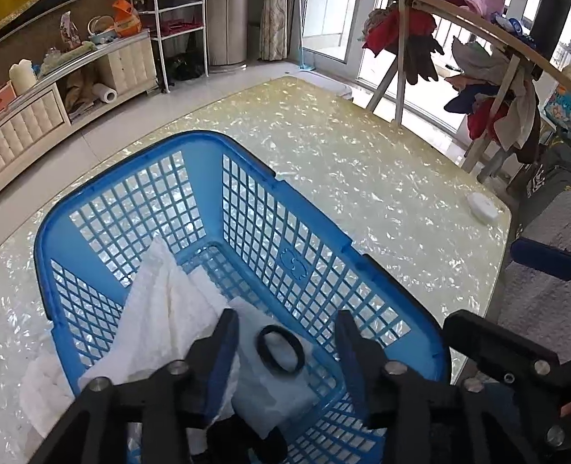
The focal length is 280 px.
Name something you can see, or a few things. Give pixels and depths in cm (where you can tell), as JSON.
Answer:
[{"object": "black hair tie", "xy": [281, 350]}, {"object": "blue basket", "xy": [236, 159], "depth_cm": 19.3}]

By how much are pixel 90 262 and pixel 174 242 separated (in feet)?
0.289

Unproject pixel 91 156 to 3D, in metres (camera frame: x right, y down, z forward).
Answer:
(-0.891, -0.358, 0.998)

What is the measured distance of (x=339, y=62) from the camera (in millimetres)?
1625

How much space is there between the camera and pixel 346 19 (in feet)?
6.365

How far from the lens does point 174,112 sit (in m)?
1.224

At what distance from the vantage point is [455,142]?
141.5 centimetres

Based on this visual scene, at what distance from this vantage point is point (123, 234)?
202mm

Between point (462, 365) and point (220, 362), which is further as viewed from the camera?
point (462, 365)

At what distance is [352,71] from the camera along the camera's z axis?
162.4 centimetres

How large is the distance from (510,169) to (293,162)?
1.610 meters

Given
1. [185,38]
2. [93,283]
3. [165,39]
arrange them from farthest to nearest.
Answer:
[185,38] > [165,39] > [93,283]

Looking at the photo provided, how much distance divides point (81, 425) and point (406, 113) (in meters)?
1.901

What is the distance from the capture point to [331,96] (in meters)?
0.527

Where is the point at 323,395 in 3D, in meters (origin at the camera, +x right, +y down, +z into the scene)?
(0.033, 0.137, 0.199)

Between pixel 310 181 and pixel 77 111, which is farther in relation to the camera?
pixel 77 111

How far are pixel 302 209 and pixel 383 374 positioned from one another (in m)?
0.111

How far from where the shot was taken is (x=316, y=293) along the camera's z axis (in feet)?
0.625
